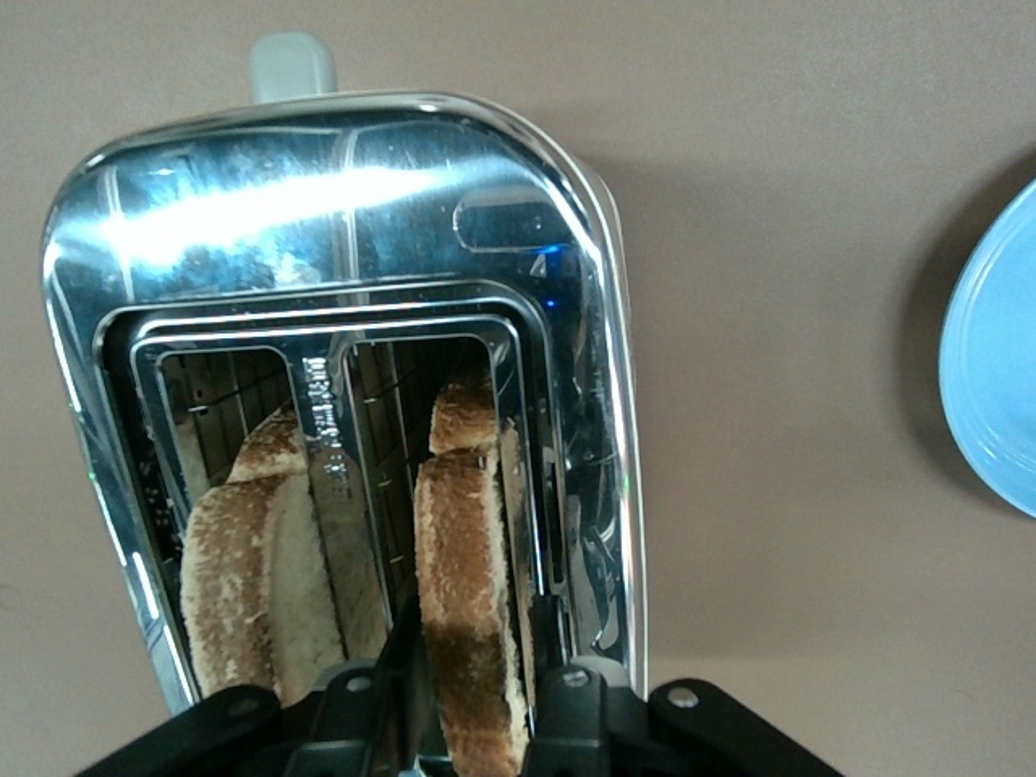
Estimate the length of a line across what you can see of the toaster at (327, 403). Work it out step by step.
Physical span ≈ 15.3 cm
Edges: (75, 418), (634, 385)
Apparent span = √((634 − 75)² + (418 − 385)²) = 560 px
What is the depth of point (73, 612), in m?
0.438
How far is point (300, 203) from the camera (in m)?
0.141
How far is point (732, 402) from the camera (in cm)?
32.9
